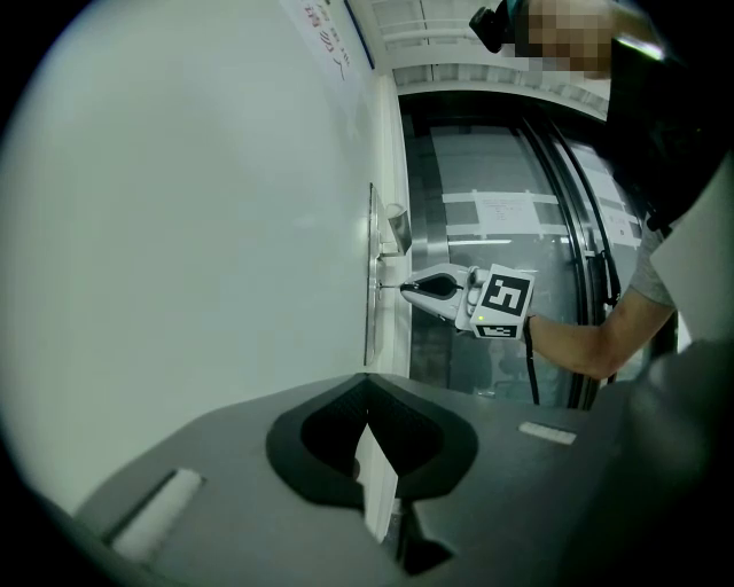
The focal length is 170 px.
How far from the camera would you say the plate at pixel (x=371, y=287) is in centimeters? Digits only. 28.5
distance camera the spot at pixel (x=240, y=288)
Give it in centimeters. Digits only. 7.9
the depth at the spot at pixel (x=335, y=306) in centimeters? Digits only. 17.9
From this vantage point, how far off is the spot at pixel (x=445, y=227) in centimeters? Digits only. 73.2
